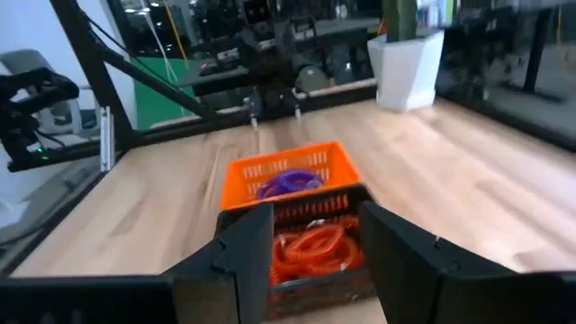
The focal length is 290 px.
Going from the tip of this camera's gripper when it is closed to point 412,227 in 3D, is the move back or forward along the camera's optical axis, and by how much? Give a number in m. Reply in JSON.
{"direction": "back", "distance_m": 0.028}

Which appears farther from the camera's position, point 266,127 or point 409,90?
point 266,127

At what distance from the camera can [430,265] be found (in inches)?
2.44

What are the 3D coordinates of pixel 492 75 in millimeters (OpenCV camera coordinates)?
(1596, -695, 2293)

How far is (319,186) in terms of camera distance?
0.360 m

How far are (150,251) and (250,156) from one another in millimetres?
247

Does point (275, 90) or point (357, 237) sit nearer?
point (357, 237)

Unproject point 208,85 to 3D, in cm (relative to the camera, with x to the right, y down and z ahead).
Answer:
(-27.3, -25.6, 97.3)

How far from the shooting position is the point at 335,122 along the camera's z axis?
62.7 centimetres

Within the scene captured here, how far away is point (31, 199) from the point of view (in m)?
2.090

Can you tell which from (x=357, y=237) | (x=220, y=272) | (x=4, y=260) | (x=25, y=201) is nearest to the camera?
(x=220, y=272)

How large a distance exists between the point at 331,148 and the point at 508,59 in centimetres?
260.4

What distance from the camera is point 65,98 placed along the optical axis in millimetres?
750

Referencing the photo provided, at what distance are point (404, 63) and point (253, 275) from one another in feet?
1.875

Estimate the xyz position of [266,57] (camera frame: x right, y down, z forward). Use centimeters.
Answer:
(-4.2, -18.7, 51.7)

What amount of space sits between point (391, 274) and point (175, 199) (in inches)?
16.58

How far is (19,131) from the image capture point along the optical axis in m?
0.597

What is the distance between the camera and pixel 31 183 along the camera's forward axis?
83.38 inches

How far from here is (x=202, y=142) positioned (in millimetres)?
651

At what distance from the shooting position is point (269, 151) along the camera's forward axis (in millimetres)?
550

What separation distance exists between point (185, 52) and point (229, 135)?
2468 millimetres

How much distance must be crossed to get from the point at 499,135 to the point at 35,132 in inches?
35.17

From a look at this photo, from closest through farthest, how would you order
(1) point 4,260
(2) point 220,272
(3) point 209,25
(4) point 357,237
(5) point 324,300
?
(2) point 220,272, (5) point 324,300, (4) point 357,237, (1) point 4,260, (3) point 209,25

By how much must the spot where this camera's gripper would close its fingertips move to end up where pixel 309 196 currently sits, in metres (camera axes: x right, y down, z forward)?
(0.009, 0.016, 0.194)

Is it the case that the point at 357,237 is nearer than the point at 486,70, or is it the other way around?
the point at 357,237

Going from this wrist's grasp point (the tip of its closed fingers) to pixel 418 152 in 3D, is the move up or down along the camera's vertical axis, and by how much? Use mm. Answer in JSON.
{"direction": "up", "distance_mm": 35}

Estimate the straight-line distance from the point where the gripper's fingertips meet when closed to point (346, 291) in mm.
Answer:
146
